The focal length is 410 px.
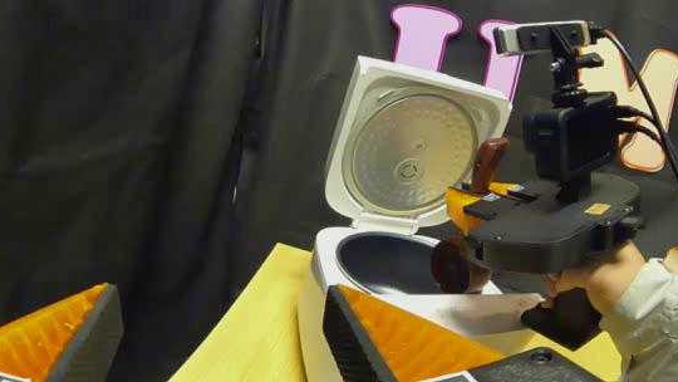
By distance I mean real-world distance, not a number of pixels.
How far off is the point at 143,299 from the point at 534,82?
91.1 cm

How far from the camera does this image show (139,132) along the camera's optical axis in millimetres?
457

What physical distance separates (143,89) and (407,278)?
495mm

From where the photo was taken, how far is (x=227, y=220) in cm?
90.6

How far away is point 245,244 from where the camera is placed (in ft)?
3.085

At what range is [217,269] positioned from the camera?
92.4cm

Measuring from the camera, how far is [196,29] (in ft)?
1.683

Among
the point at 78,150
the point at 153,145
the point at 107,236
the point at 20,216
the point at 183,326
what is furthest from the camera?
the point at 183,326

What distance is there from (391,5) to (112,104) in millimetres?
643

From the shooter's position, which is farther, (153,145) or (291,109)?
(291,109)

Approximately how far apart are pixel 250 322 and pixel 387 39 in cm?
68.1

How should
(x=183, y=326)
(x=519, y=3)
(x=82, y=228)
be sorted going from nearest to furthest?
(x=82, y=228) → (x=519, y=3) → (x=183, y=326)

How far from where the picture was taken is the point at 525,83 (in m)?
0.742

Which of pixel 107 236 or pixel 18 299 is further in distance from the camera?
pixel 107 236

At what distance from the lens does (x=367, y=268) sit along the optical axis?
0.619m

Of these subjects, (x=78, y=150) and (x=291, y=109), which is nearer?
(x=78, y=150)

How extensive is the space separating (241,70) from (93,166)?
40.2 centimetres

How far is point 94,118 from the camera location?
35.9 cm

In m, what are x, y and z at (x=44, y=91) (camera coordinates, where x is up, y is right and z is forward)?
(0.092, -0.255, 0.272)

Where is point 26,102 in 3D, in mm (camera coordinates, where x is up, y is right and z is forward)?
(76, -260, 256)

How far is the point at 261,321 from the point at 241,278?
1.442 feet

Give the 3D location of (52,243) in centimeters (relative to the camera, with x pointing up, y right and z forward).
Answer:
(-7.8, -29.3, 34.5)

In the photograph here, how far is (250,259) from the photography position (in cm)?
95.3
